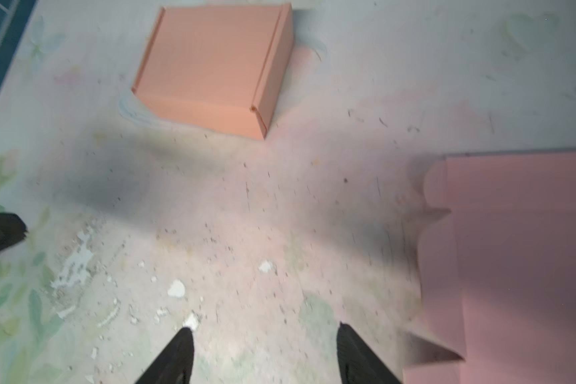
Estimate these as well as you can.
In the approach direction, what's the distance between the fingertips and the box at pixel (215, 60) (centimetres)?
20.3 cm.
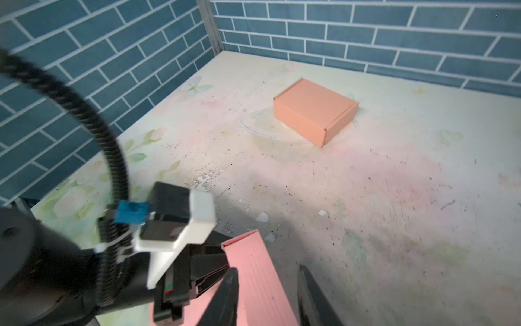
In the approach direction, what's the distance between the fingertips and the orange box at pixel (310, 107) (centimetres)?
34.4 cm.
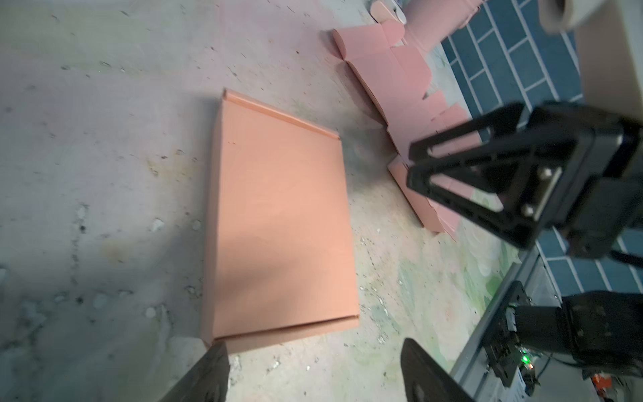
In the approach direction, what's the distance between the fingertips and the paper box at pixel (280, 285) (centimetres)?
4.8 cm.
